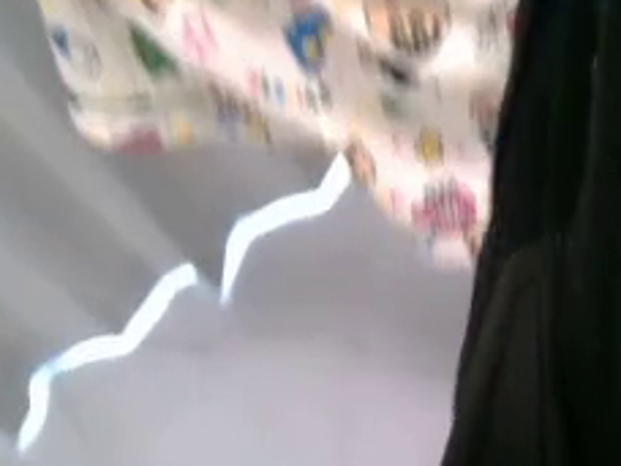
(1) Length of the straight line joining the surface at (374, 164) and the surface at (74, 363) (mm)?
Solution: My estimate is 976 mm.
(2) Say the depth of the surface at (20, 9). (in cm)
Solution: Roughly 115.3 cm from the viewpoint.
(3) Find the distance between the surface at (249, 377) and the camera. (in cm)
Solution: Maybe 147.7 cm.
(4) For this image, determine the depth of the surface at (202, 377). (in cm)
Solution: 150.7 cm, roughly.
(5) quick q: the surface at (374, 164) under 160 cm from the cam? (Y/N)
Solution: Y
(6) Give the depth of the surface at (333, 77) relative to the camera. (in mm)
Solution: About 686 mm.
